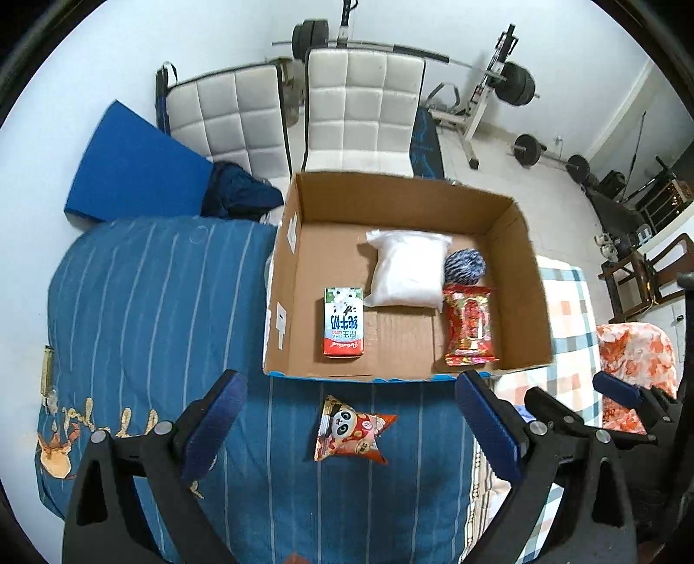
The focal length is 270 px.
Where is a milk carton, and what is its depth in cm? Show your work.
Pixel: (342, 323)
Edges: (343, 287), (343, 358)
Apparent span = 358 − 287 = 71 px
Physical span ≈ 8.9 cm
Distance from the camera = focal length × physical span ÷ apparent span = 270 × 8.9 ÷ 71 = 33.8 cm
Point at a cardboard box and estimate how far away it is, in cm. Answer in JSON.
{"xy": [526, 277], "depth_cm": 31.5}
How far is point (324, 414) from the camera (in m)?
0.30
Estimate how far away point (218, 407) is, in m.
0.08
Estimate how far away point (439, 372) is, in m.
0.34
